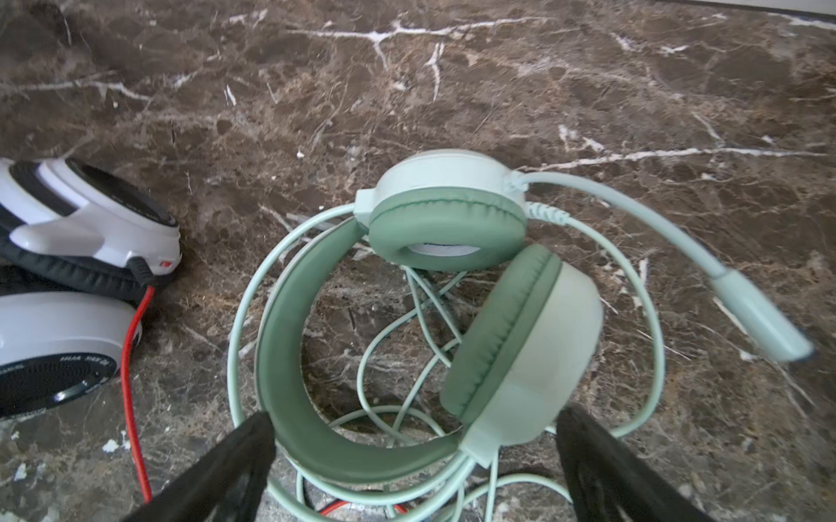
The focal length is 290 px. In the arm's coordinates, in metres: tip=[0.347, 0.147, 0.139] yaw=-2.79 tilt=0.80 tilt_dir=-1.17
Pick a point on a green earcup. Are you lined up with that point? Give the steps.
Green earcup: at (503, 323)
Where the gripper would land if lowered straight down: (424, 391)
Offset right in the image ~ 0.038 m
Offset up in the image ~ 0.033 m
Image right, in the arm's axes = (cos(yaw), sin(yaw)) = (cos(-2.79), sin(-2.79)) = (-0.939, -0.344)
Image up, in the arm's axes = (-sin(yaw), cos(yaw)) = (0.344, -0.939)
Move = offset right * image right + offset up * image up = 0.038 * (-0.939, -0.344) + 0.033 * (0.344, -0.939) = (-0.024, -0.044) m
Goal = tip + move = (0.347, 0.147) + (-0.024, -0.044) = (0.323, 0.103) m
Length of the move = sqrt((-0.024)**2 + (-0.044)**2) = 0.050 m
Lined up (within 0.02 m)? 0.050 >= 0.02, so no
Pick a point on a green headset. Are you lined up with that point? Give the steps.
Green headset: at (442, 216)
Where the gripper would land if lowered straight down: (424, 391)
Offset right in the image ~ 0.013 m
Offset up in the image ~ 0.084 m
Image right, in the arm's axes = (cos(yaw), sin(yaw)) = (cos(-2.79), sin(-2.79)) = (-0.939, -0.344)
Image up, in the arm's axes = (-sin(yaw), cos(yaw)) = (0.344, -0.939)
Move = offset right * image right + offset up * image up = 0.013 * (-0.939, -0.344) + 0.084 * (0.344, -0.939) = (0.017, -0.083) m
Goal = tip + move = (0.347, 0.147) + (0.017, -0.083) = (0.364, 0.064) m
Length of the move = sqrt(0.017**2 + (-0.083)**2) = 0.085 m
Lined up (within 0.02 m)? 0.085 >= 0.02, so no
